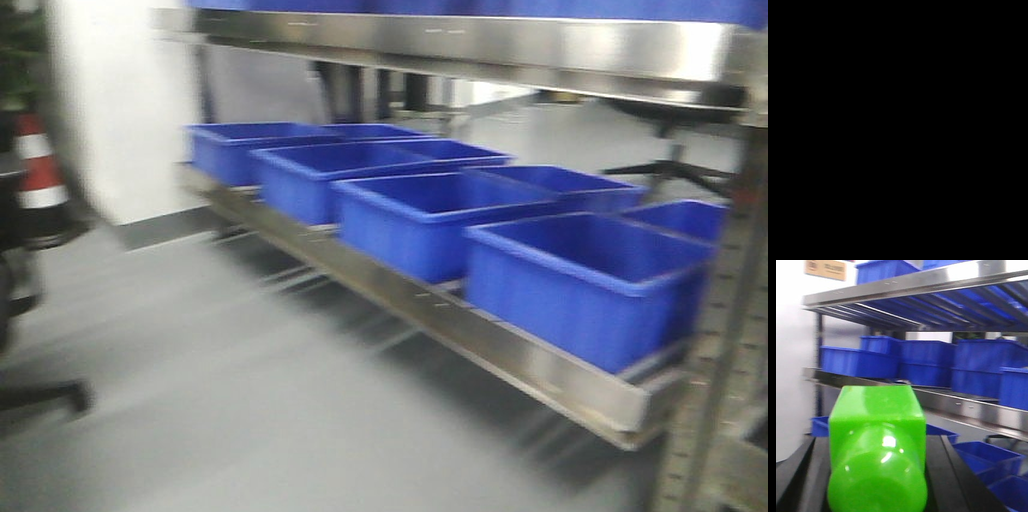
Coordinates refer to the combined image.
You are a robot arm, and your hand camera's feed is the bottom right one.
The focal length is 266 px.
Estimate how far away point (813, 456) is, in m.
0.104
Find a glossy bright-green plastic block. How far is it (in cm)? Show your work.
Location: (876, 423)
Edges: (830, 452), (925, 452)
Size in the image = 925 - 830 = 95 px
Actual size ≈ 3.2 cm
Distance = focal length * actual size / size in the image = 266 * 3.2 / 95 = 9.0 cm
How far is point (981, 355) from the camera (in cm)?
108.1
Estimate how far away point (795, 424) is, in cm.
241.1
